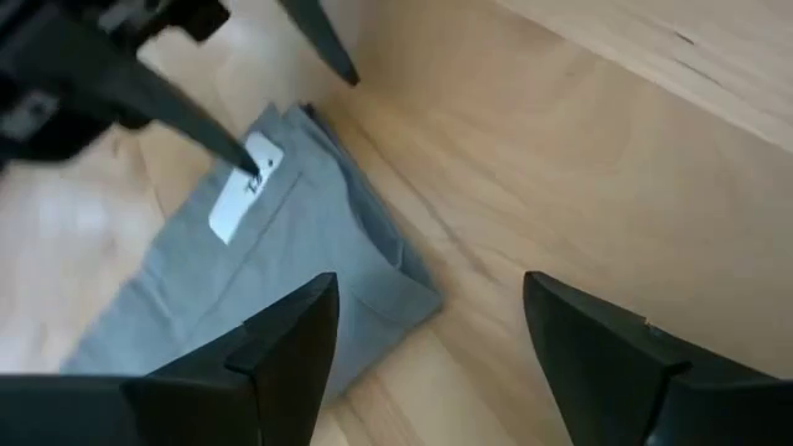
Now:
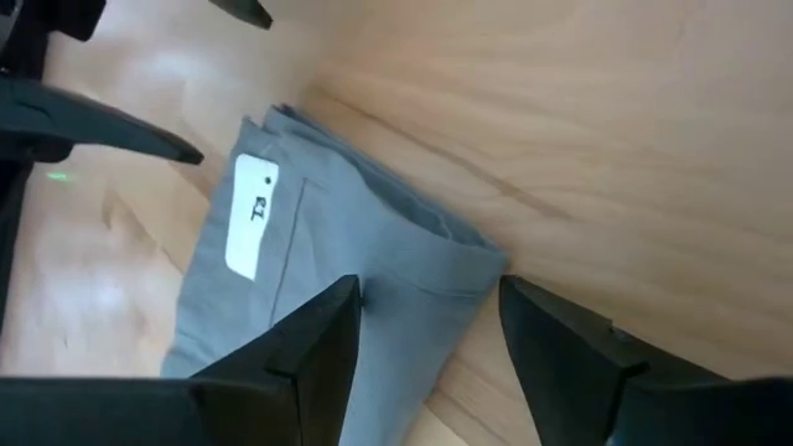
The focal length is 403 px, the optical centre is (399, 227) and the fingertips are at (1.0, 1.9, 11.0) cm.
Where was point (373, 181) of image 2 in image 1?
[356, 196]
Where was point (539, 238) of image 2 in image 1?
[467, 288]
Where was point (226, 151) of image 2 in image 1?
[244, 124]
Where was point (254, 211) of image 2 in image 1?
[249, 184]
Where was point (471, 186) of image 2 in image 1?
[427, 225]
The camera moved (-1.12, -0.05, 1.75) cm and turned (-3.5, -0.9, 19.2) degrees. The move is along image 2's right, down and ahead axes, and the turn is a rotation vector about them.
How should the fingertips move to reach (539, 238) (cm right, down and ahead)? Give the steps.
Match in image 1: (467, 288)
Lens distortion: small
With the camera's turn undone = (467, 288) rotated by (3.5, 0.9, -19.2) degrees = (485, 237)
Disparity in x = 485 − 539 = -54 px
Pixels from centre = 485 − 399 = 86 px
Depth = (focal length × move right − pixels from centre × move ahead) ÷ disparity = (403 × (-1.12) − 86 × 1.75) ÷ (-54) = (-451.36 − 150.5) ÷ (-54) = -601.86 ÷ (-54) = 11.1 cm
Right of the camera = (x − centre x) × depth ÷ focal length = (539 − 399) × 11.1 ÷ 403 = 3.9 cm
Down from the camera = (y − centre y) × depth ÷ focal length = (238 − 227) × 11.1 ÷ 403 = 0.3 cm
From the fingertips = (right, down, depth) − fingertips = (3.9, 0.3, 11.1) − (1.0, 1.9, 11.0) = (2.9, -1.6, 0.1) cm
Between the fingers? maybe
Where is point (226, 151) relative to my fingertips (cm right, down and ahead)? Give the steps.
Match in image 1: (244, 124)
Lens distortion: small
With the camera's turn undone = (244, 124) rotated by (3.5, 0.9, -19.2) degrees = (220, 155)
Disparity in x = 220 − 226 = -6 px, too small to triangulate
Depth by eye ≈ 18.6 cm
Right of the camera = (x − centre x) × depth ÷ focal length = (226 − 399) × 18.6 ÷ 403 = -8.0 cm
Down from the camera = (y − centre y) × depth ÷ focal length = (151 − 227) × 18.6 ÷ 403 = -3.5 cm
From the fingertips = (right, down, depth) − fingertips = (-8.0, -3.5, 18.6) − (1.0, 1.9, 11.0) = (-9.0, -5.4, 7.6) cm
Between the fingers? no
